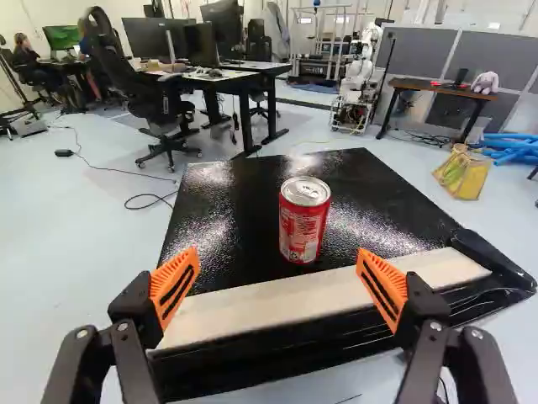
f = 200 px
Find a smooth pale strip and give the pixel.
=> (261, 301)
